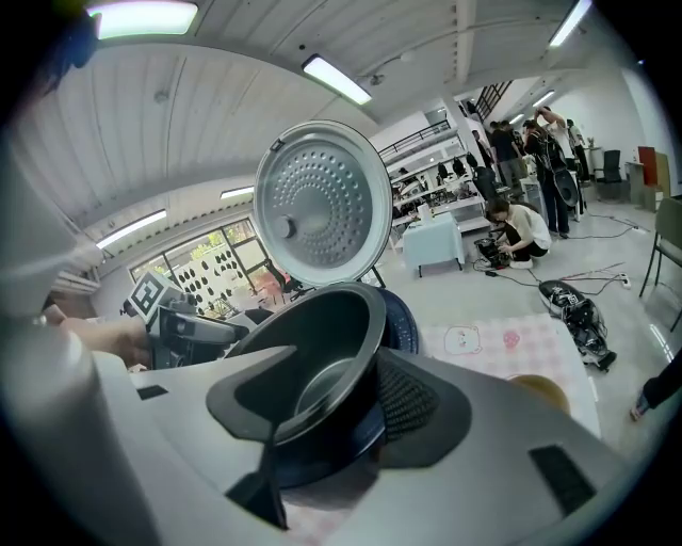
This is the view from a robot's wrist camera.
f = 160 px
the depth at the spot at x=478, y=178? Measure in metres. Answer: 1.66 metres
Range to the spot at x=206, y=214? Measure in metres. Answer: 3.32 metres
What depth does the camera see the spot at x=288, y=221 at? Measure in metres. Answer: 0.27 metres
Give the 3D distance separating the spot at x=288, y=221 and the spot at x=314, y=167. Measure in metres. Answer: 0.10 metres
Which is closer: the spot at x=394, y=145, the spot at x=261, y=186? Answer: the spot at x=261, y=186
distance camera the spot at x=231, y=146
Measure in metres. Answer: 1.77 metres
Would you say the spot at x=314, y=167 sits under 0.5 metres away from the camera? Return a boolean. Answer: true
